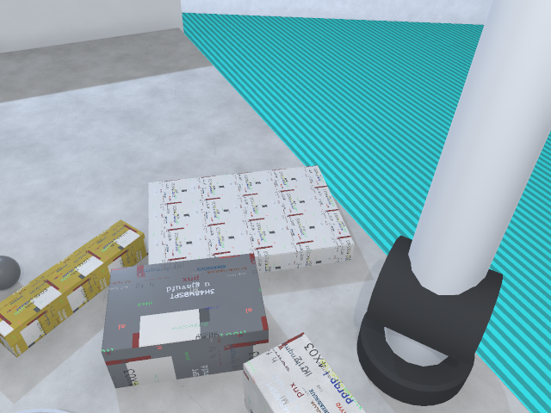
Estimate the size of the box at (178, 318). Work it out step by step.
Physical span ≈ 14.9 cm
Endpoints: (104, 329), (263, 306)
Span in pixels = √((263 - 104)² + (329 - 306)²) = 161 px
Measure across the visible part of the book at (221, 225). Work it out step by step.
Physical span ≈ 24.6 cm
Endpoints: (148, 233), (339, 214)
Span in pixels = √((339 - 148)² + (233 - 214)²) = 192 px
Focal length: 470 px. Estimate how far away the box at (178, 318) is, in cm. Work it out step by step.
Depth = focal length × physical span / span in pixels = 470 × 14.9 / 161 = 43.5 cm
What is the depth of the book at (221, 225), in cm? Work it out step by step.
Depth = focal length × physical span / span in pixels = 470 × 24.6 / 192 = 60.2 cm
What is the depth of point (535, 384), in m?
1.159
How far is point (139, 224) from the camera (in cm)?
63.5
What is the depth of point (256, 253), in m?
0.560
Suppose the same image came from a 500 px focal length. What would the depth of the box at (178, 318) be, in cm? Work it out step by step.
Depth = focal length × physical span / span in pixels = 500 × 14.9 / 161 = 46.3 cm
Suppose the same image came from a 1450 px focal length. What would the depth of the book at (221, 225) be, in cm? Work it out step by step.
Depth = focal length × physical span / span in pixels = 1450 × 24.6 / 192 = 185.8 cm
